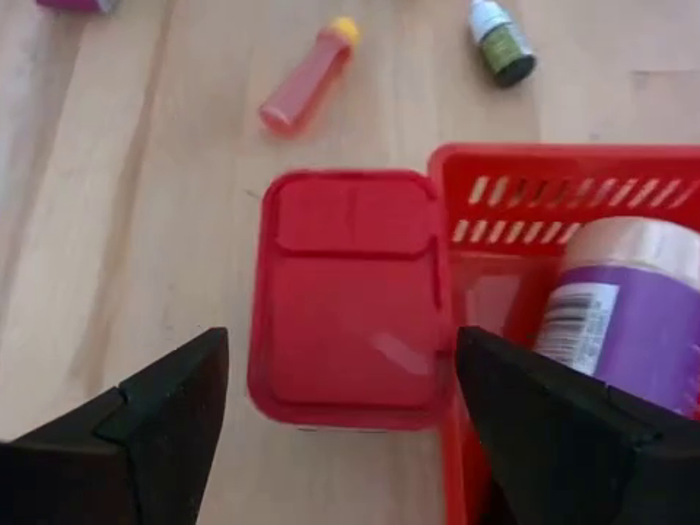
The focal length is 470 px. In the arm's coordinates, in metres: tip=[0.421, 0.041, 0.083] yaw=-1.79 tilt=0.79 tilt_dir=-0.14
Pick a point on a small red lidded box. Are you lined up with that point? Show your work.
Small red lidded box: at (350, 298)
Spot straight below the gripper: (340, 346)
Offset right in the image ~ 0.003 m
Offset up in the image ~ 0.012 m
Image right, in the arm's axes = (cos(yaw), sin(yaw)) = (cos(-1.79), sin(-1.79)) = (-0.217, -0.976)
Image up, in the arm's axes = (-sin(yaw), cos(yaw)) = (0.976, -0.217)
Move = offset right * image right + offset up * image up = 0.003 * (-0.217, -0.976) + 0.012 * (0.976, -0.217) = (0.011, -0.006) m
Goal = tip + move = (0.421, 0.041) + (0.011, -0.006) = (0.432, 0.035) m
Distance to move = sqrt(0.011**2 + (-0.006)**2) = 0.013 m
Lined up (within 0.02 m)? 0.013 < 0.02, so yes
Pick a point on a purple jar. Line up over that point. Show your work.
Purple jar: at (629, 308)
Spot straight below the gripper: (340, 346)
Offset right in the image ~ 0.088 m
Offset up in the image ~ 0.019 m
Image right, in the arm's axes = (cos(yaw), sin(yaw)) = (cos(-1.79), sin(-1.79)) = (-0.217, -0.976)
Image up, in the arm's axes = (-sin(yaw), cos(yaw)) = (0.976, -0.217)
Move = offset right * image right + offset up * image up = 0.088 * (-0.217, -0.976) + 0.019 * (0.976, -0.217) = (-0.001, -0.090) m
Goal = tip + move = (0.421, 0.041) + (-0.001, -0.090) = (0.420, -0.049) m
Distance to move = sqrt((-0.001)**2 + (-0.090)**2) = 0.090 m
Already lined up (within 0.02 m)? 0.090 >= 0.02, so no
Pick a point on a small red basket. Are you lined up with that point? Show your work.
Small red basket: at (512, 191)
Spot straight below the gripper: (340, 346)
Offset right in the image ~ 0.063 m
Offset up in the image ~ 0.063 m
Image right, in the arm's axes = (cos(yaw), sin(yaw)) = (cos(-1.79), sin(-1.79)) = (-0.217, -0.976)
Image up, in the arm's axes = (-sin(yaw), cos(yaw)) = (0.976, -0.217)
Move = offset right * image right + offset up * image up = 0.063 * (-0.217, -0.976) + 0.063 * (0.976, -0.217) = (0.048, -0.075) m
Goal = tip + move = (0.421, 0.041) + (0.048, -0.075) = (0.469, -0.034) m
Distance to move = sqrt(0.048**2 + (-0.075)**2) = 0.089 m
Lined up (within 0.02 m)? 0.089 >= 0.02, so no
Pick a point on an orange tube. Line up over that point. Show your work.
Orange tube: at (306, 76)
Spot straight below the gripper: (340, 346)
Offset right in the image ~ -0.010 m
Offset up in the image ~ 0.145 m
Image right, in the arm's axes = (cos(yaw), sin(yaw)) = (cos(-1.79), sin(-1.79)) = (-0.217, -0.976)
Image up, in the arm's axes = (-sin(yaw), cos(yaw)) = (0.976, -0.217)
Move = offset right * image right + offset up * image up = -0.010 * (-0.217, -0.976) + 0.145 * (0.976, -0.217) = (0.144, -0.022) m
Goal = tip + move = (0.421, 0.041) + (0.144, -0.022) = (0.565, 0.019) m
Distance to move = sqrt(0.144**2 + (-0.022)**2) = 0.146 m
Already lined up (within 0.02 m)? 0.146 >= 0.02, so no
